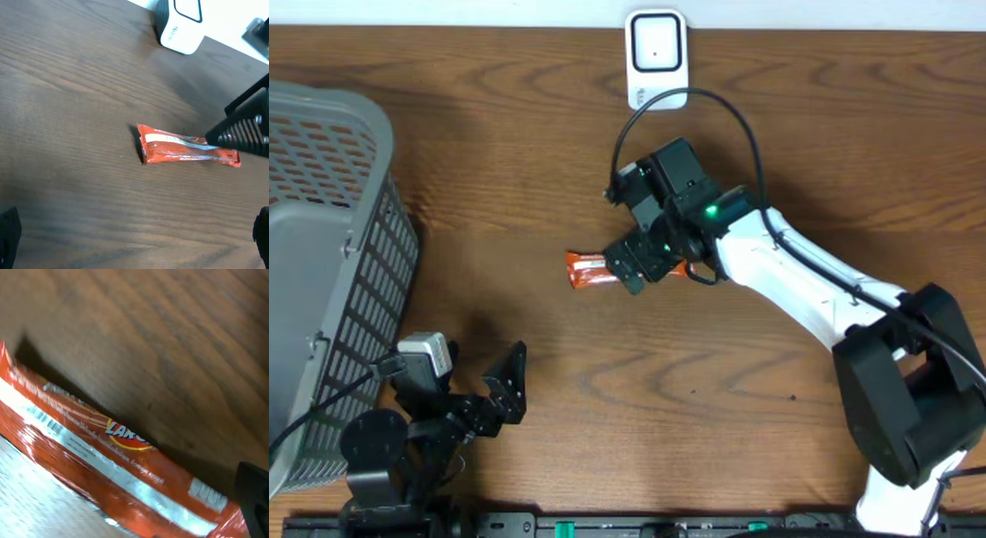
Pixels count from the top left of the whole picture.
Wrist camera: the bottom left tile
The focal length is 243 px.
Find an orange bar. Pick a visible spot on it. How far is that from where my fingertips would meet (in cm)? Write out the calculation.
Where the fingertips would meet: at (104, 491), depth ≈ 9.5 cm
Orange bar: at (91, 457), depth ≈ 13.5 cm
Forward = object depth − fingertip depth = 13.5 − 9.5 = 4.0 cm
Right of the fingertips ≈ -0.7 cm
Down from the fingertips ≈ -0.4 cm
Total distance = √(forward² + right² + down²) = √(4.0² + (-0.7)² + (-0.4)²) = 4.1 cm
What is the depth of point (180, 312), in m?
0.146
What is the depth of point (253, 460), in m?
0.142
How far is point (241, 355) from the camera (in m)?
0.142
